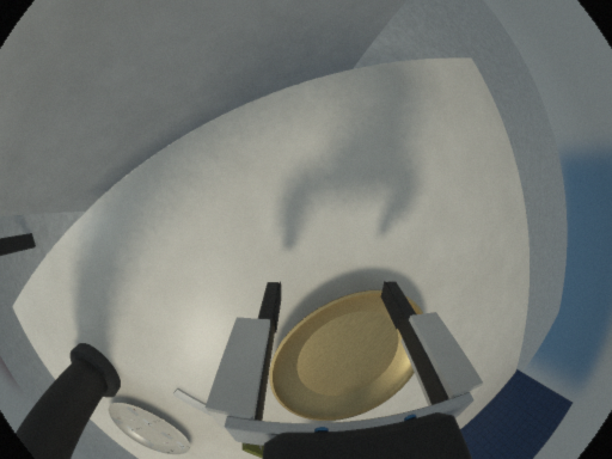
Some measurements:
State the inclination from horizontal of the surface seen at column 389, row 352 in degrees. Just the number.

0

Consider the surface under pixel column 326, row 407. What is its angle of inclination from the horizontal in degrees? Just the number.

30

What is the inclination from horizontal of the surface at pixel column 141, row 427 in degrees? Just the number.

0

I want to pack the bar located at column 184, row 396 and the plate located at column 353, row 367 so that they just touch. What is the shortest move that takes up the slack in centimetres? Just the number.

9.5

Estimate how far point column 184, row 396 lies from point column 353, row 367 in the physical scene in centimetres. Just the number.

22.4

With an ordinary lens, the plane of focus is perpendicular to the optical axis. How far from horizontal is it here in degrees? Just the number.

12

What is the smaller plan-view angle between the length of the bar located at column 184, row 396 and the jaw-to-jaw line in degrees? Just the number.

40

